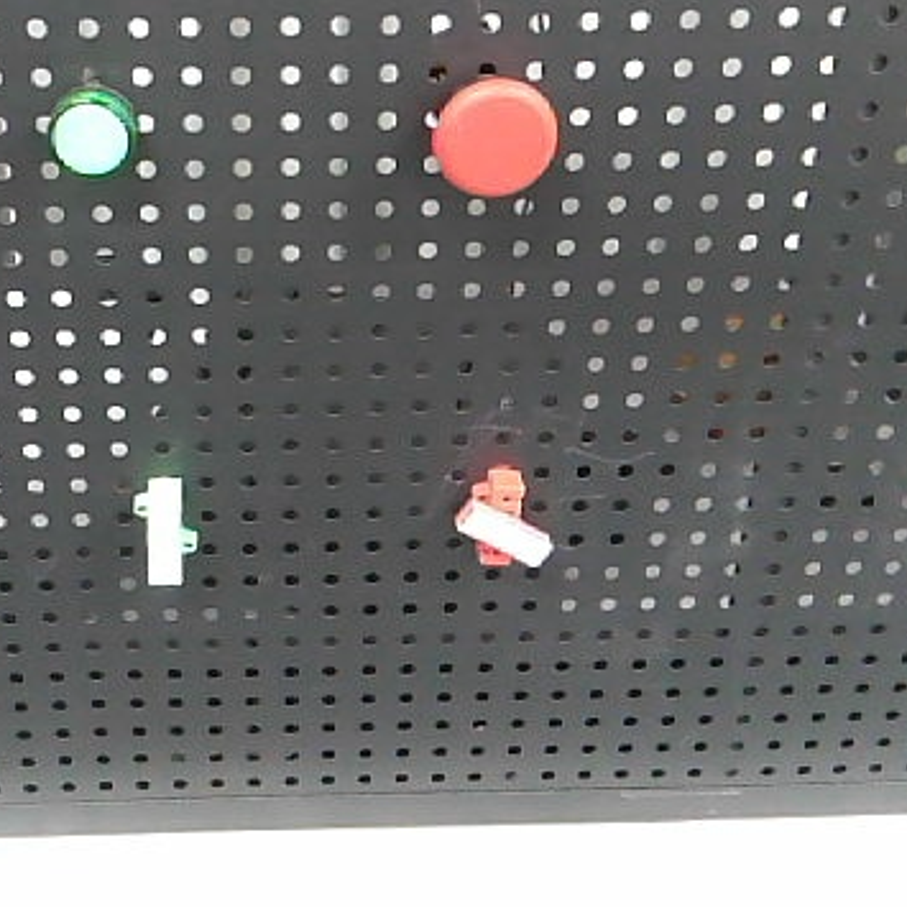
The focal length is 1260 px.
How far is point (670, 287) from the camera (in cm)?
44.1
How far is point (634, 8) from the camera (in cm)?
39.7
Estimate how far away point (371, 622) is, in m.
0.50
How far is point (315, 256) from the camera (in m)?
0.43
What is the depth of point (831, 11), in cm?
40.1
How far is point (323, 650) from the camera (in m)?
0.51
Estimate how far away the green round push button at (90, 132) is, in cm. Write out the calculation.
Opposite edges: (59, 164), (122, 100)
Physical size ≈ 2.8 cm
Apparent size = sqrt((122 - 59)^2 + (164 - 100)^2) = 90 px
Depth = focal length * physical size / apparent size = 1260 * 2.8 / 90 = 39.2 cm
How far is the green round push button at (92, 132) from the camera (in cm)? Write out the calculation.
Opposite edges: (60, 101), (123, 164)
Physical size ≈ 2.8 cm
Apparent size = sqrt((123 - 60)^2 + (164 - 101)^2) = 89 px
Depth = focal length * physical size / apparent size = 1260 * 2.8 / 89 = 39.6 cm
